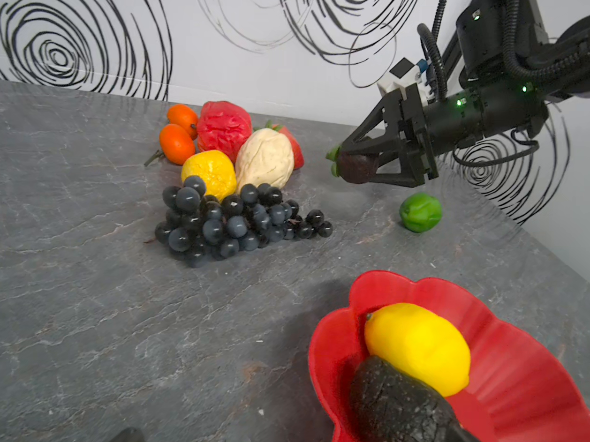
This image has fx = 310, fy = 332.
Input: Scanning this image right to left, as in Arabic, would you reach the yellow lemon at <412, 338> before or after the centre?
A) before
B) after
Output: A
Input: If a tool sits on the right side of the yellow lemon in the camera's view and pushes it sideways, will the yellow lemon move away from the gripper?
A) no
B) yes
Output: A
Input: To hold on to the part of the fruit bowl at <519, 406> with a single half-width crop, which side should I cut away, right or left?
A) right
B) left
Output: B
